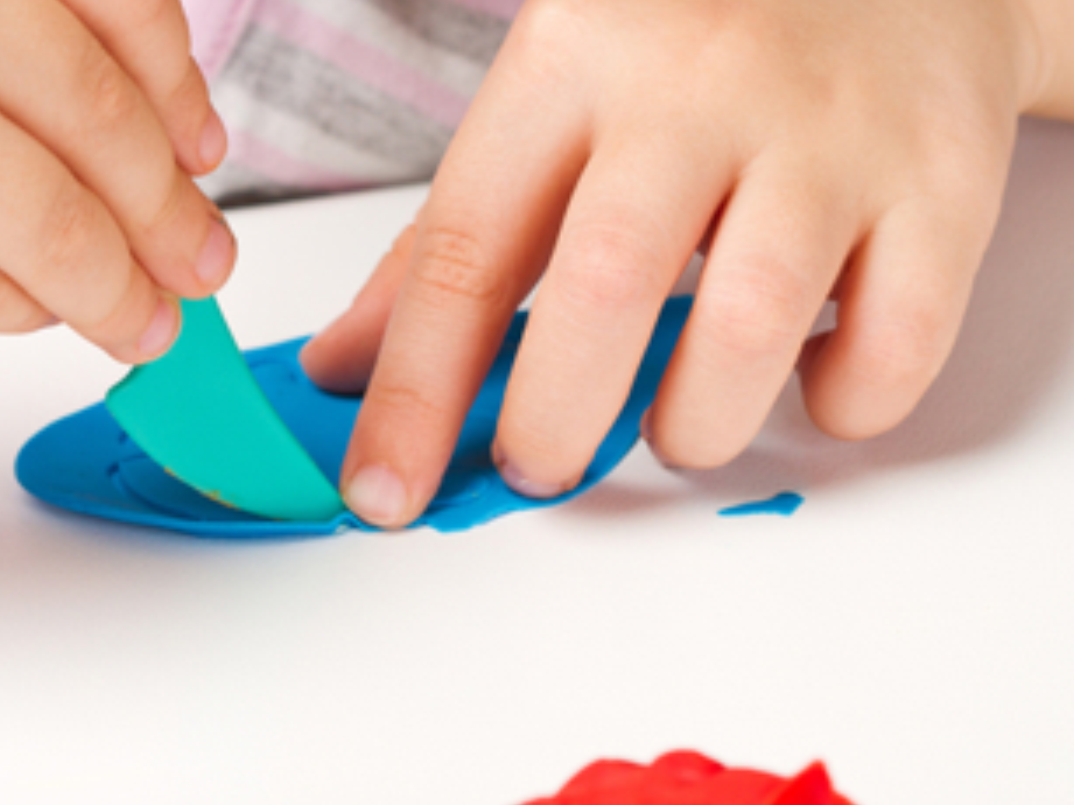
The span of the blue playdough shape at (320, 425) along its longest direction is 8.5 cm.
The estimated depth of the blue playdough shape at (320, 425) from the camera is 38.6 cm.
